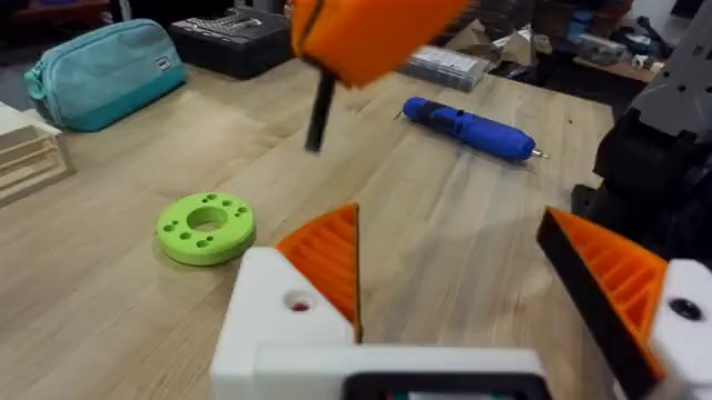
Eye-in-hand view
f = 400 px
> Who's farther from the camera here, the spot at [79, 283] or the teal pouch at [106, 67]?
The teal pouch at [106, 67].
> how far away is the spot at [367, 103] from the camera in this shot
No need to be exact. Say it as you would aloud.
Sixty-nine centimetres.
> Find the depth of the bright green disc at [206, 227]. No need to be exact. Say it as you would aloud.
Forty centimetres.
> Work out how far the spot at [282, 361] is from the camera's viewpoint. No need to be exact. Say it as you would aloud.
Twelve centimetres.
